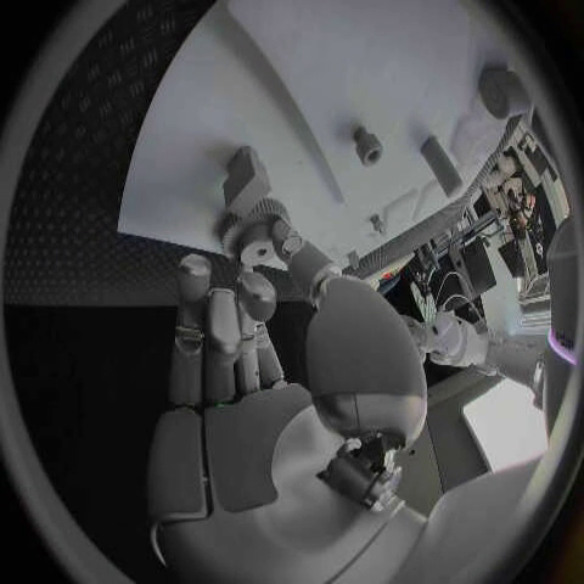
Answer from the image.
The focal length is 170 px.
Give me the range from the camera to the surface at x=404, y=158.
The range from the camera to the surface at x=404, y=158 is 9.6cm.
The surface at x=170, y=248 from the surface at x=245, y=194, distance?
Measured in 3D, the distance from the surface at x=170, y=248 to the surface at x=245, y=194 is 9.3cm.
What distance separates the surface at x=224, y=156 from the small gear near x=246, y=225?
Taking depth into account, the surface at x=224, y=156 and the small gear near x=246, y=225 are 4.8cm apart.
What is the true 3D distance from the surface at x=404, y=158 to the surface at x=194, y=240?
The distance separating the surface at x=404, y=158 and the surface at x=194, y=240 is roughly 17.7cm.
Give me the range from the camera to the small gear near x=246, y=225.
The distance from the camera to the small gear near x=246, y=225 is 11.6cm.
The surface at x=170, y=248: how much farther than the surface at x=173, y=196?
The difference in camera distance, the surface at x=170, y=248 minus the surface at x=173, y=196, is 3.9cm.
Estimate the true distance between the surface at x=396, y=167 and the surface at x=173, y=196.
From the surface at x=396, y=167 to the surface at x=173, y=196 it is 16.5cm.
